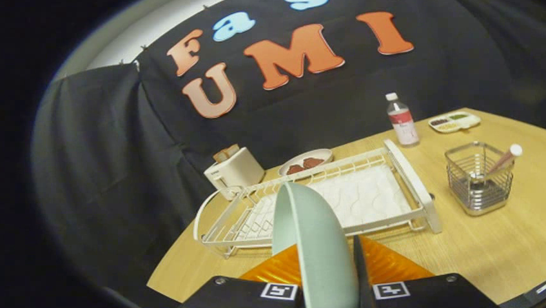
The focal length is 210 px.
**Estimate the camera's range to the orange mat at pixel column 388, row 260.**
It's about 8.6 centimeters away.

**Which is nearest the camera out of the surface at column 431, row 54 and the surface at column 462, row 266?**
The surface at column 462, row 266 is closer to the camera.

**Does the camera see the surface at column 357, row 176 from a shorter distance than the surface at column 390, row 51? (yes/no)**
yes

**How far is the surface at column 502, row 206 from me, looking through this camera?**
Close to 16.2 centimeters.

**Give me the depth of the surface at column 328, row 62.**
72.2 centimeters from the camera.

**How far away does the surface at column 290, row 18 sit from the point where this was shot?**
Somewhere near 69.5 centimeters.

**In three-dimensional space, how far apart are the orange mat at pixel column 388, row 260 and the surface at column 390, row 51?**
~83.0 centimeters

